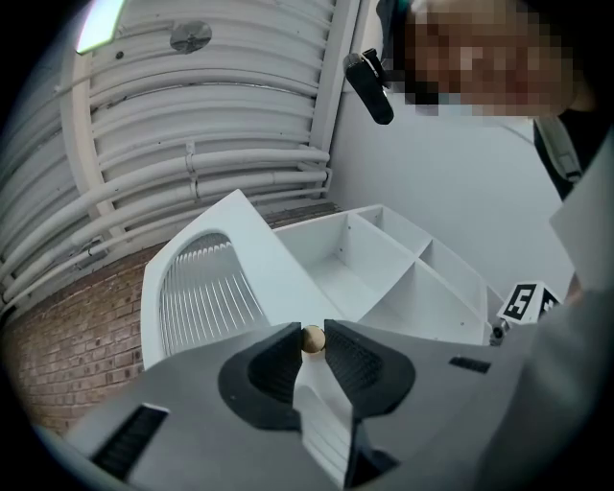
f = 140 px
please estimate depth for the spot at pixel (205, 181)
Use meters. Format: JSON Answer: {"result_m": 0.68}
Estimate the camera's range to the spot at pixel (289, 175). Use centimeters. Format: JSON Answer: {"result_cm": 95}
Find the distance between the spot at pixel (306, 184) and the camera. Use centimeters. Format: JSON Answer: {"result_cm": 123}
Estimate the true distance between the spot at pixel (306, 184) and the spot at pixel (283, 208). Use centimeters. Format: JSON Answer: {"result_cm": 31}
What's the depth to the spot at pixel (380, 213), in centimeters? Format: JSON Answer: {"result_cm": 73}
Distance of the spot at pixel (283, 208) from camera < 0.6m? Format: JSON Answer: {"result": false}
